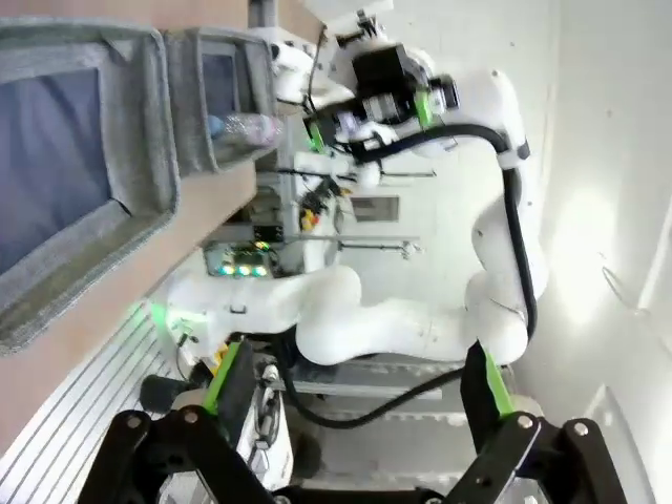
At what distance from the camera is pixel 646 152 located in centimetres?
151.5

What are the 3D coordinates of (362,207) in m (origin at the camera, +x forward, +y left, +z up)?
(2.540, -0.227, 0.357)

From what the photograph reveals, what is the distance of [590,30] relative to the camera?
187.9 cm

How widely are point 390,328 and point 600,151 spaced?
2301 millimetres

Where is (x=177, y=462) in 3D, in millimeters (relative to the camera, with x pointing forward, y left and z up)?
(95, 44, -59)

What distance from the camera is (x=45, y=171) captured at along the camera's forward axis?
0.325 meters

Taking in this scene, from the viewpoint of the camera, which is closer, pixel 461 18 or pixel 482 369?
pixel 482 369

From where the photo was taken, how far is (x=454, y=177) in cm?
299.8

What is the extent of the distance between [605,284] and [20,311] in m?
2.636

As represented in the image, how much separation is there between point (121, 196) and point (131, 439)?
40.2cm

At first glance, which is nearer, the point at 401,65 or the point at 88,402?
the point at 401,65

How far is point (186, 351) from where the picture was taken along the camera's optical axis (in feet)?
2.436

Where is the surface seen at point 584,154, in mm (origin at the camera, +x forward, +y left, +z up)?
(2213, -1809, 748)

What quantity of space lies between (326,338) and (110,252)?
42.4 cm

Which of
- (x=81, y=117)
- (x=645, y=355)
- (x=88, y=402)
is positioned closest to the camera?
(x=81, y=117)

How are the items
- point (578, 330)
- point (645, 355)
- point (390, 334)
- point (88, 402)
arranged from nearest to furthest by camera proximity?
point (88, 402)
point (390, 334)
point (645, 355)
point (578, 330)

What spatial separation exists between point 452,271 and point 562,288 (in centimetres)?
102.2

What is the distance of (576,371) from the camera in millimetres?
2199

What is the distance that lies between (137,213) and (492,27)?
10.489ft

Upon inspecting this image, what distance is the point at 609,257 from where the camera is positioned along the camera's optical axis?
192.6 cm

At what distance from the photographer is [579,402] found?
2.104 meters

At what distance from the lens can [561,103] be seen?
251.0 cm

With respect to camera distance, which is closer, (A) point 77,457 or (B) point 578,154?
(A) point 77,457
